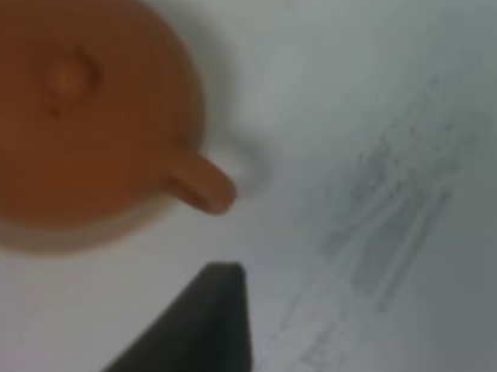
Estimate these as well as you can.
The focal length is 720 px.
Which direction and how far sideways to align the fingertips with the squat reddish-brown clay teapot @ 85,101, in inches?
Best guess: 3.3 inches left.
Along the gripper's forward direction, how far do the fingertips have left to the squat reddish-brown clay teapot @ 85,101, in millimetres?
106 millimetres forward.
